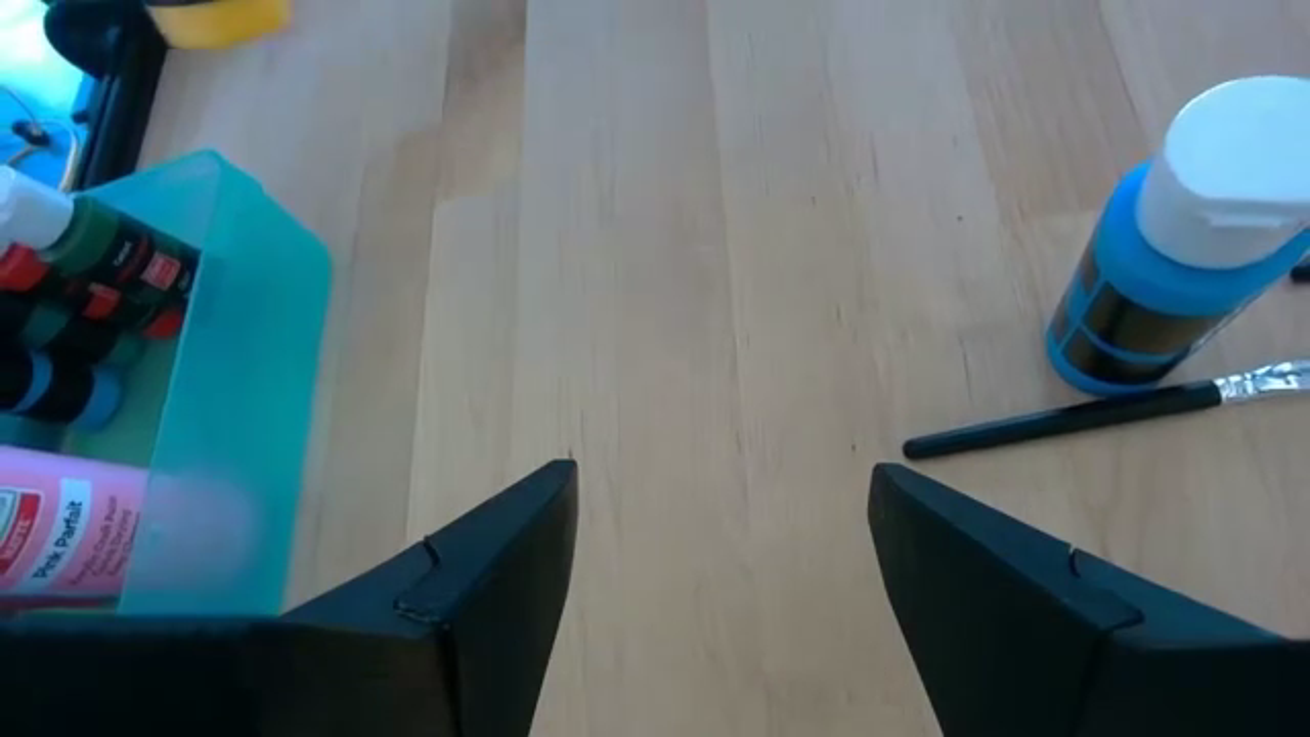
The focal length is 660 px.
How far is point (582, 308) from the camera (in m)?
0.27
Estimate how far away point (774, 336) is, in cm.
23.6
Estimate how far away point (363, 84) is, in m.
0.37
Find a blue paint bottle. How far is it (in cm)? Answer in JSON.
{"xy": [1198, 238], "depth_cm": 11.9}
